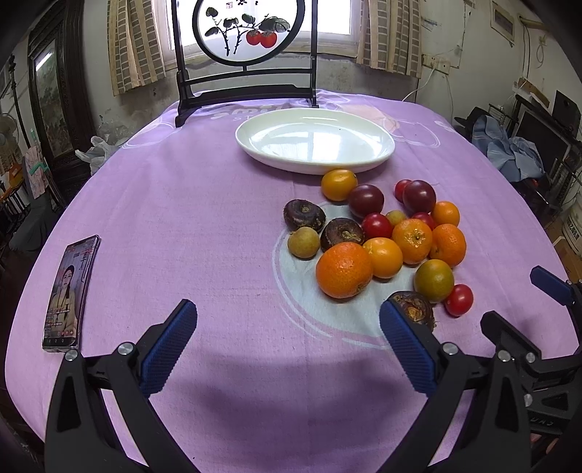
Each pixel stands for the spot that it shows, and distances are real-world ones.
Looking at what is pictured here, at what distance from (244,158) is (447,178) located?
344 mm

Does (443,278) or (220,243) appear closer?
(443,278)

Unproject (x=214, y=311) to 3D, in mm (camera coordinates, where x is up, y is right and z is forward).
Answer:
(-59, -60, 170)

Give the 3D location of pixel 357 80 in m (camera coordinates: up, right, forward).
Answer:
(0.849, 0.371, 0.934)

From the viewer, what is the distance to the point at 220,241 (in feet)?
0.72

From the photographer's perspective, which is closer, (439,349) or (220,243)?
(439,349)

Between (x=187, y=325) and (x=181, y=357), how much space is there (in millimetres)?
77

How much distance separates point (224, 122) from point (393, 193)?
377mm

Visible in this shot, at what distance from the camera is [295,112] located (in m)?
0.41

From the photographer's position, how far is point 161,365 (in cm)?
6.6

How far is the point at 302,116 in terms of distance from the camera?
0.41 metres

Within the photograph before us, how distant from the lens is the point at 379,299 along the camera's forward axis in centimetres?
17.4

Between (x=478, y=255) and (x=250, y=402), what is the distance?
0.28 metres

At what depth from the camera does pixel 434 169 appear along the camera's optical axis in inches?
12.59

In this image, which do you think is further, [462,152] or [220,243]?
[462,152]

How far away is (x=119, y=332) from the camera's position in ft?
0.49

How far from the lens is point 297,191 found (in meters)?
0.27

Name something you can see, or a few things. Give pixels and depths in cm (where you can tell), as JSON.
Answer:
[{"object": "yellow fruit", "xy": [338, 185], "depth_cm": 23.5}, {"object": "phone", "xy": [71, 291]}, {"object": "white plate", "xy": [315, 141], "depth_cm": 35.8}, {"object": "table", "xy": [182, 226], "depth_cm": 23.3}, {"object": "large orange", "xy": [344, 270], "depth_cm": 15.4}]
